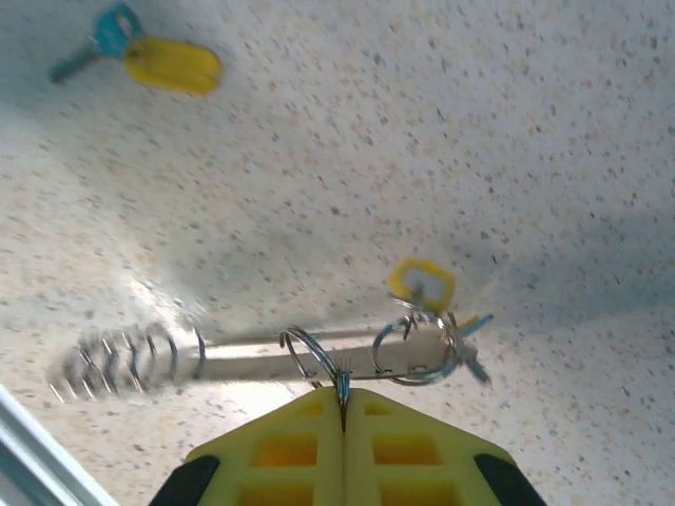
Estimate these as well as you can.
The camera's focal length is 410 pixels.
Prompt: distance from camera to point (40, 334) (centimeters)? Roughly is fine. Number only.
Response: 21

Prompt: How far away does point (640, 309) sit from the point where this was shot (centimeters)? Roughly is fine. Number only.
Response: 19

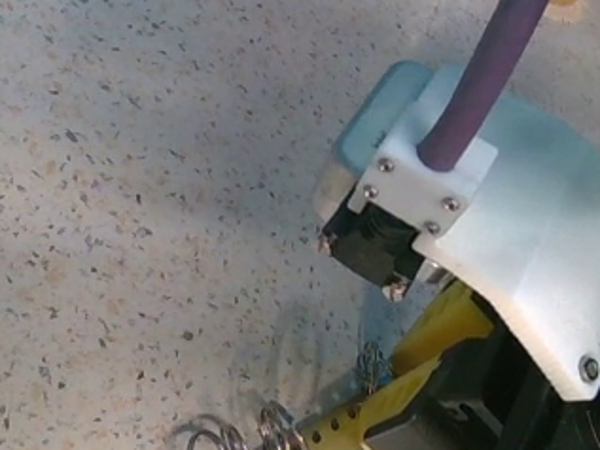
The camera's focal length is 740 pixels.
Prompt: distance from camera to point (404, 157) (centimeters)? Roughly is fine. Number only.
Response: 14

Prompt: How far away does point (341, 174) sit from the point where this was shot (centimeters)? Roughly is fine. Number only.
Response: 17

